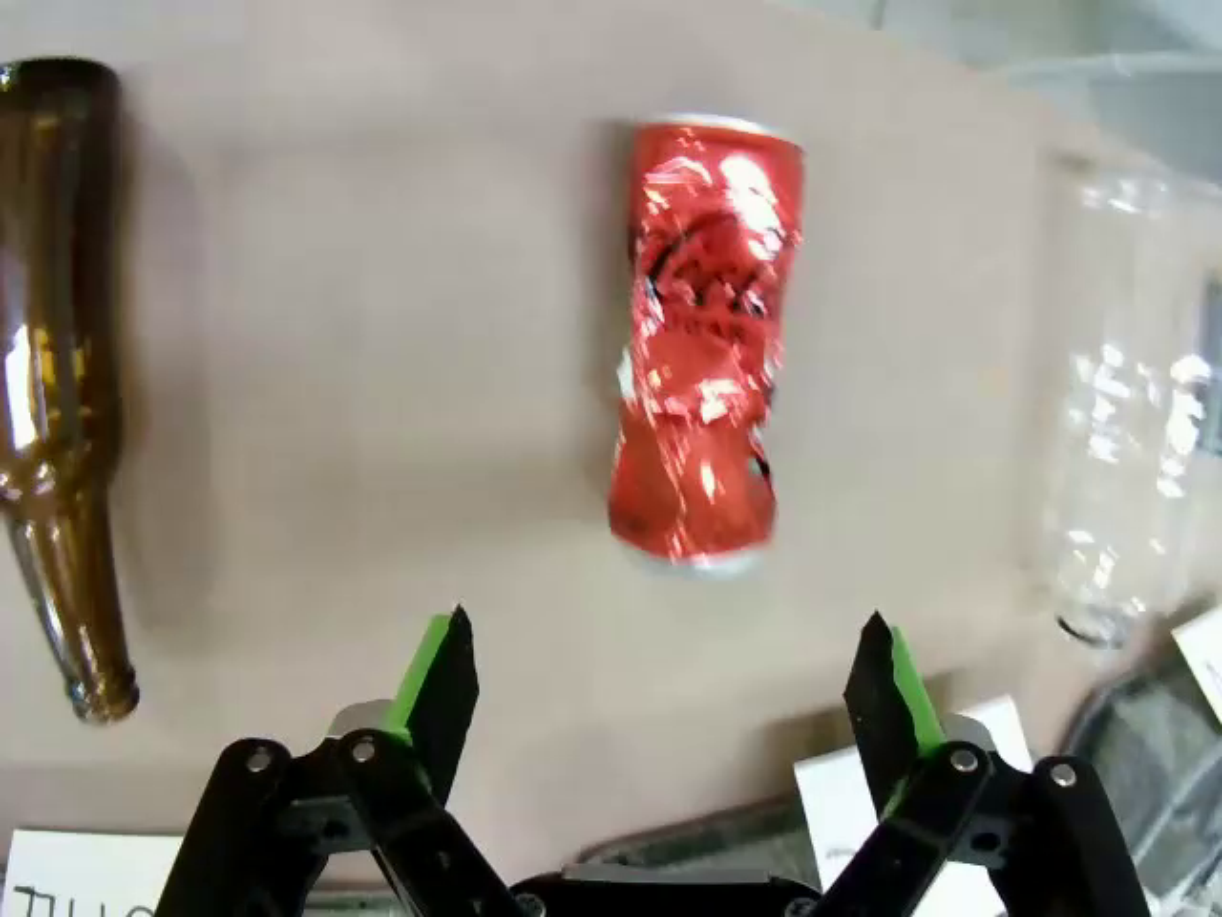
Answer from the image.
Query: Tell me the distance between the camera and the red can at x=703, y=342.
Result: The red can at x=703, y=342 sits 18.6 cm from the camera.
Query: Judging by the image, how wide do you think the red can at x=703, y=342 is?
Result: The width of the red can at x=703, y=342 is 4.2 cm.
